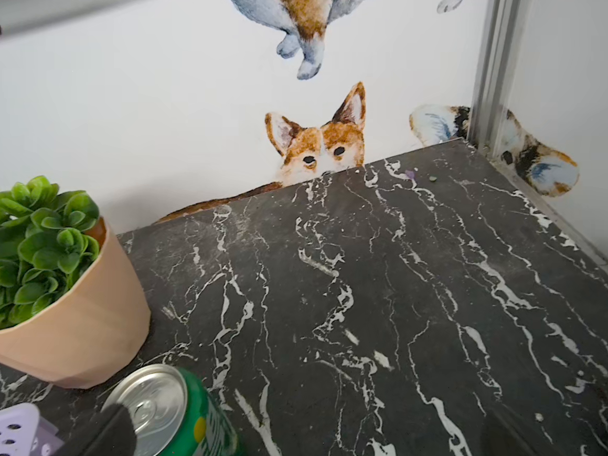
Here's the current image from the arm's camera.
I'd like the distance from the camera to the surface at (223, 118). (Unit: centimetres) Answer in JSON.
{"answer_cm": 47.4}
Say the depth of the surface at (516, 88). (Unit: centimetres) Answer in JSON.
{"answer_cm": 47.3}
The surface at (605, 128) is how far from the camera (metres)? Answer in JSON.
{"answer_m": 0.371}
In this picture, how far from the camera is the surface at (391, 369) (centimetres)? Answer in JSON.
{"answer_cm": 31.6}
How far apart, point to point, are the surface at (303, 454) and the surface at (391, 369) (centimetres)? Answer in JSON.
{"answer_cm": 9.8}
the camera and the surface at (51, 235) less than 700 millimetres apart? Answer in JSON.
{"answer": true}
